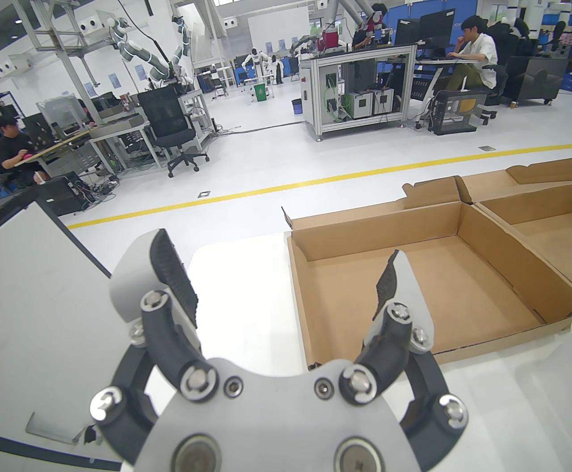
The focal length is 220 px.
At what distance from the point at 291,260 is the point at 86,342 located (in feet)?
1.523

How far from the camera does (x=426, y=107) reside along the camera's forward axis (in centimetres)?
273.3

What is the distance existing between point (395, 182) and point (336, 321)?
197.1 cm

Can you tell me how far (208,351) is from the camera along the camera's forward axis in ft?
1.037

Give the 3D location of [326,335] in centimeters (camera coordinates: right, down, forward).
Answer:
(6.5, 13.1, 29.0)

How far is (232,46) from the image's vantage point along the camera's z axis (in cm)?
541.7

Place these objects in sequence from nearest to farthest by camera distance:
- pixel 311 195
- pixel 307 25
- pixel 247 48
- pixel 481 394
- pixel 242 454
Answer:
1. pixel 242 454
2. pixel 481 394
3. pixel 311 195
4. pixel 307 25
5. pixel 247 48

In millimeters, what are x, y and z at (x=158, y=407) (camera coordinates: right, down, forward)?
(-151, 211, 255)

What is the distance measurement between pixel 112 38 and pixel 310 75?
2.563 metres

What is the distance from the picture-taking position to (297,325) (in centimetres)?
32.7

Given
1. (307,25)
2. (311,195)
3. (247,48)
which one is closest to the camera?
(311,195)

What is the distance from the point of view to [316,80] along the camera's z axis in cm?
256.2

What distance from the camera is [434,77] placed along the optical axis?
2427 mm

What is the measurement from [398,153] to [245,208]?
180.3cm

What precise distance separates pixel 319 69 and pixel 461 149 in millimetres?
1871

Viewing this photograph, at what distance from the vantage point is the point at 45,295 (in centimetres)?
36.1

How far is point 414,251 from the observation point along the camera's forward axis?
380 millimetres

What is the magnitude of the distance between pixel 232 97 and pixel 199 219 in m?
5.605

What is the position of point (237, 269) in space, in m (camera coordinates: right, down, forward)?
(-0.085, 0.060, 0.435)

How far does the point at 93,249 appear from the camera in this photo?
1932 mm

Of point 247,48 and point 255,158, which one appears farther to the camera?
point 247,48

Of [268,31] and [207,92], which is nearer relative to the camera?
[268,31]

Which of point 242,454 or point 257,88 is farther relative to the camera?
point 257,88
